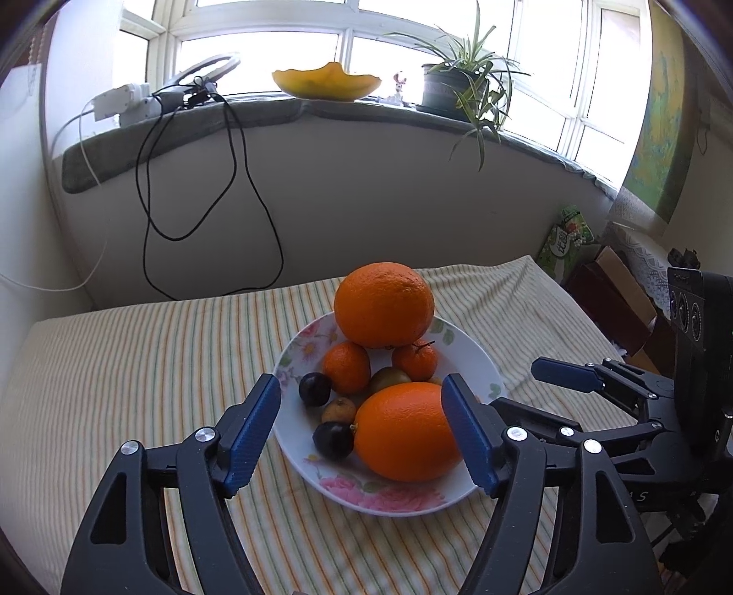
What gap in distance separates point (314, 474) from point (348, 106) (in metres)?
0.449

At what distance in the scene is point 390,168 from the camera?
1.442 ft

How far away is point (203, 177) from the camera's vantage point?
34.0cm

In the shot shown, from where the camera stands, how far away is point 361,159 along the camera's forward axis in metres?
0.414

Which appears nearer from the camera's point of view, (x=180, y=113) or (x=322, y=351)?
(x=322, y=351)

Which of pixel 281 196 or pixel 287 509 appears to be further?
pixel 281 196

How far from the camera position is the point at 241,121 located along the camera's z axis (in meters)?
0.309

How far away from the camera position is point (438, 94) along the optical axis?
1.374 ft

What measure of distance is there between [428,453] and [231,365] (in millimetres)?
175

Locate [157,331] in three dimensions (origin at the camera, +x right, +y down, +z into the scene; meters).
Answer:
(-0.205, 0.028, 0.229)

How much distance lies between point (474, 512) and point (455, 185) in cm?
53.2

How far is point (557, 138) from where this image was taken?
132.7 centimetres

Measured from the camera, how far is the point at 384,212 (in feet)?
1.630

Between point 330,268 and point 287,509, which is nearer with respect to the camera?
point 287,509

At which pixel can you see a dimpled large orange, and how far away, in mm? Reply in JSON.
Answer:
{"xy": [383, 303], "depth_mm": 178}

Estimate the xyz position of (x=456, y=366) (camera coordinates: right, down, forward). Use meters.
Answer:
(0.082, 0.054, 0.229)

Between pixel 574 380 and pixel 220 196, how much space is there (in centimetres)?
43.8

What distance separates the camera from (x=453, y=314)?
11.90 inches

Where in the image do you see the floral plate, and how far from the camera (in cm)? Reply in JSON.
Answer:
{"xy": [366, 497], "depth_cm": 13.6}
